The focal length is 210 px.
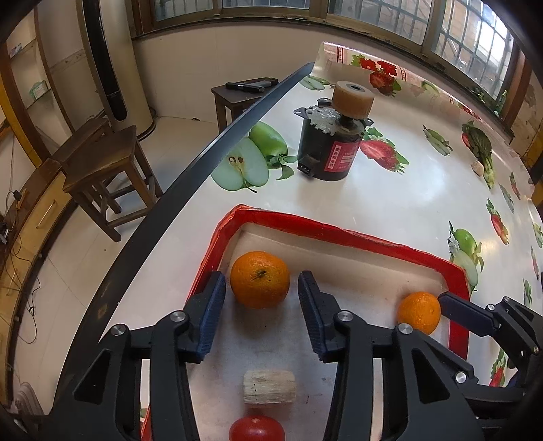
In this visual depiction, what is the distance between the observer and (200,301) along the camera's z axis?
89mm

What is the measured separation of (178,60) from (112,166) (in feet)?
3.537

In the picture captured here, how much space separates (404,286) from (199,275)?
0.496 feet

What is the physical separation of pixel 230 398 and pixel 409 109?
1.729ft

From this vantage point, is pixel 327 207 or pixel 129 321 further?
pixel 327 207

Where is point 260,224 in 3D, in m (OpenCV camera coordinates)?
(-0.001, 0.001, 0.141)

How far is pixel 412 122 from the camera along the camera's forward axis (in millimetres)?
289

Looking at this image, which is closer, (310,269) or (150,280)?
(150,280)

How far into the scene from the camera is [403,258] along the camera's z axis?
0.415 feet

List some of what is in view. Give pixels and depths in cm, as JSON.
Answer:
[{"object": "red-rimmed tray", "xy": [339, 233], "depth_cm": 12.6}]

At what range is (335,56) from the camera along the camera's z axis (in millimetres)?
256

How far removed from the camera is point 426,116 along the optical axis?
303mm

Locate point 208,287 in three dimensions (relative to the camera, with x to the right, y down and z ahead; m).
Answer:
(-0.027, 0.033, 0.101)

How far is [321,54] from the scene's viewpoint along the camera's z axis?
0.945ft

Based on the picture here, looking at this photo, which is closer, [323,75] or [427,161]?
[427,161]

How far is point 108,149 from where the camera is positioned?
2.200ft

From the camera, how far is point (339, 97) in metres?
0.131

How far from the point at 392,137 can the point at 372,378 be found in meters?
0.312
